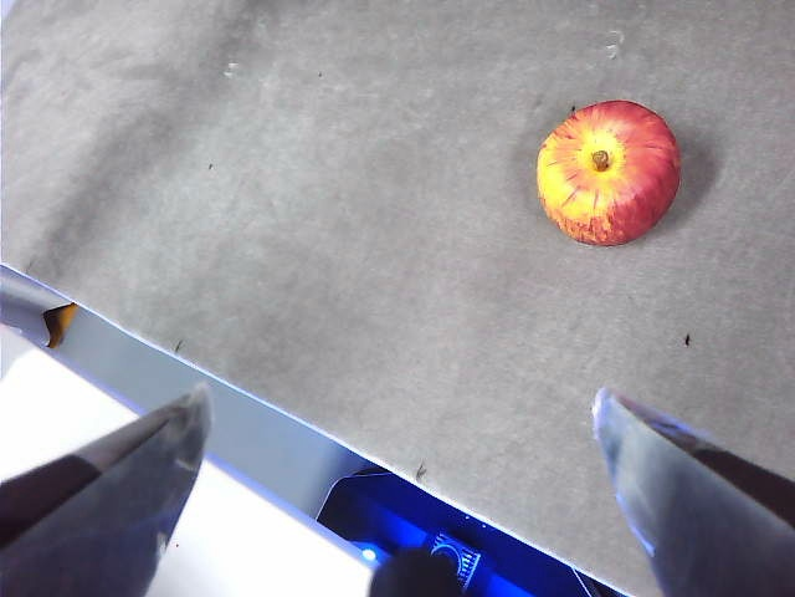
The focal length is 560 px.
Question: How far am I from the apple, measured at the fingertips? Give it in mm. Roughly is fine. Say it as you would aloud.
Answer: two hundred millimetres

